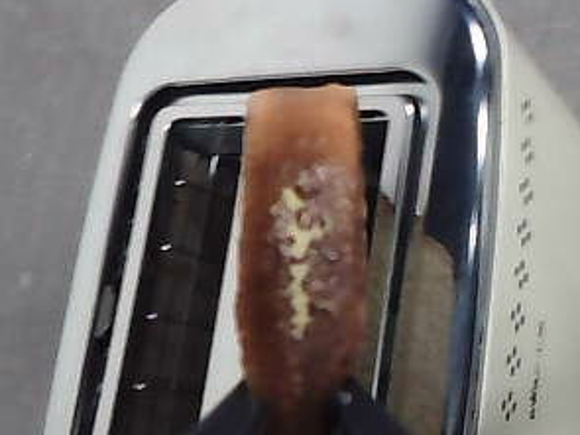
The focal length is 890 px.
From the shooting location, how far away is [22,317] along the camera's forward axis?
0.607 meters

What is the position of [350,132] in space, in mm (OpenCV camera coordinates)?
(8, -11, 121)

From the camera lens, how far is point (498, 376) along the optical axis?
26.6 centimetres

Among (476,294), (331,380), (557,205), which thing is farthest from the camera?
(557,205)

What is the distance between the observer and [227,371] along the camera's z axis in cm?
29.4

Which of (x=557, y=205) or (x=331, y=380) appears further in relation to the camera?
(x=557, y=205)

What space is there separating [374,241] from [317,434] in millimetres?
160

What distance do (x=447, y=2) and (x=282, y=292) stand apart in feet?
0.623

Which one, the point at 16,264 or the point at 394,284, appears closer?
the point at 394,284

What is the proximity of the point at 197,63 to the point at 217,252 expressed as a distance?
0.237 ft

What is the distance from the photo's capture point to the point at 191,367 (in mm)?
333

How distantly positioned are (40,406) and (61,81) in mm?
226

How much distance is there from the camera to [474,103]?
269 millimetres

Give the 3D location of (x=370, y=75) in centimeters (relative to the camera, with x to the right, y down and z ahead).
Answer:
(2.6, -4.6, 28.9)

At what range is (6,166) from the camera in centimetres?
64.8

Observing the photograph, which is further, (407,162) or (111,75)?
(111,75)

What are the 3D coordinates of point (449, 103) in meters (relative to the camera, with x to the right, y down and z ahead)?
(0.049, -0.035, 0.271)

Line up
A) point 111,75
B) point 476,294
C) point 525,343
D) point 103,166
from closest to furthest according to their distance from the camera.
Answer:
point 476,294 < point 525,343 < point 103,166 < point 111,75

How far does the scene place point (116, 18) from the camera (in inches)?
24.52

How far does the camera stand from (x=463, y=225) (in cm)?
26.0

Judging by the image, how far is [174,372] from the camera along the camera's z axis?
32.7 cm

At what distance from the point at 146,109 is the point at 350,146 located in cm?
23.1

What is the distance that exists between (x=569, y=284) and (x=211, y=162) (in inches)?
5.58
